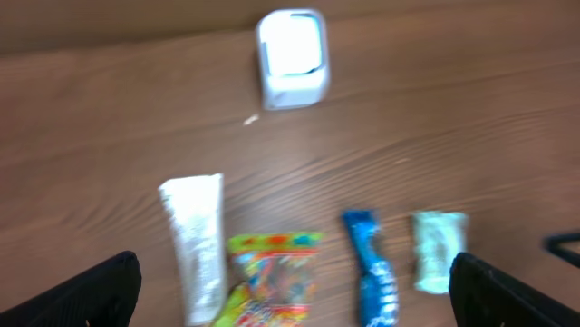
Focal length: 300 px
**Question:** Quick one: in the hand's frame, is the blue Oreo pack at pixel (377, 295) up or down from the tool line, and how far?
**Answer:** down by 261 millimeters

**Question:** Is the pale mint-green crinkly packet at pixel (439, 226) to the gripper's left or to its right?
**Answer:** right

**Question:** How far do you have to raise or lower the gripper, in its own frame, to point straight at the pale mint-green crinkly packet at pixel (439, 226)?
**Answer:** down by 208 millimeters

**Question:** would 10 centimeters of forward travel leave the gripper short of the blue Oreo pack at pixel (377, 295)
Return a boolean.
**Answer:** true

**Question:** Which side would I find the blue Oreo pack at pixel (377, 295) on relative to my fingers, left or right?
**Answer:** right

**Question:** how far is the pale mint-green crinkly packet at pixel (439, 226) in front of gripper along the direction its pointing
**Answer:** about 288 millimeters

